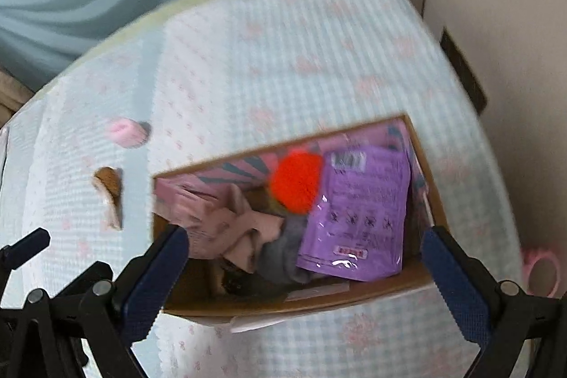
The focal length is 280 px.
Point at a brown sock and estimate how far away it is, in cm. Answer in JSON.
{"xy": [111, 198], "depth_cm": 41.9}
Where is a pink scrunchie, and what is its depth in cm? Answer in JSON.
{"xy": [129, 132], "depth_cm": 44.1}
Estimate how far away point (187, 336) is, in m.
0.321
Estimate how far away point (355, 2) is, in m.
0.493
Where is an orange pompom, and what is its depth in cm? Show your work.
Pixel: (296, 182)
Edge pixels: (285, 208), (305, 150)
Span in the image = sqrt((305 - 285)**2 + (208 - 150)**2) = 61 px
Real span ~ 6.8 cm
Depth = focal length * real span / span in the image = 280 * 6.8 / 61 = 31.2 cm
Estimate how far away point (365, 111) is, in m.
0.398
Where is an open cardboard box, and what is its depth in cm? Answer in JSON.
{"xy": [434, 202], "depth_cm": 24.1}
